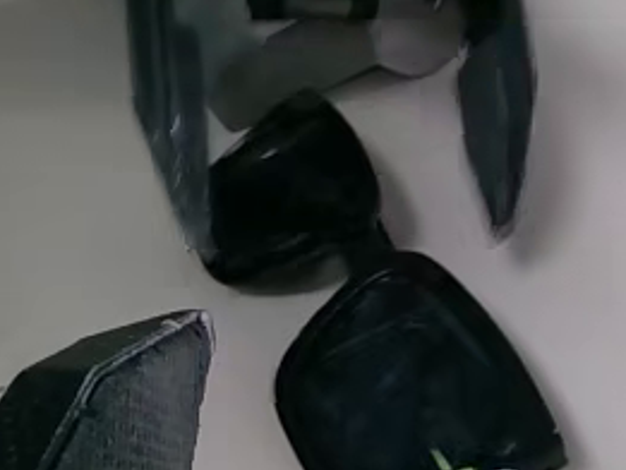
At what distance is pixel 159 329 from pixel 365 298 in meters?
0.139

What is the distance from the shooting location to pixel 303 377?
0.225m

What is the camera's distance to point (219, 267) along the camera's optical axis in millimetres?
250

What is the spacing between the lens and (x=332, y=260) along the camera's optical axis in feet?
0.874

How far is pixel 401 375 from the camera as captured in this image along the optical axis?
215 mm

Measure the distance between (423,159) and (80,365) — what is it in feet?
0.735

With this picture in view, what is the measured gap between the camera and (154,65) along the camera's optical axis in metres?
0.239

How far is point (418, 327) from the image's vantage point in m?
0.218

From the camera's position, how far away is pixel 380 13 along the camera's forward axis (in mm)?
262

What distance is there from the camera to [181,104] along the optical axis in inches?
9.31

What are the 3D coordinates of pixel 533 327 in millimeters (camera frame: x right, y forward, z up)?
(58, 244, -24)

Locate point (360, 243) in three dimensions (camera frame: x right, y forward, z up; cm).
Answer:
(1.3, 24.7, -0.2)

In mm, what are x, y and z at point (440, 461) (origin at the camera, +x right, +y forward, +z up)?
(28, 202, -49)

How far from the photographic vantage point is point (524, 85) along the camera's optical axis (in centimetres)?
25.2

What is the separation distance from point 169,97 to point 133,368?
16.1 centimetres
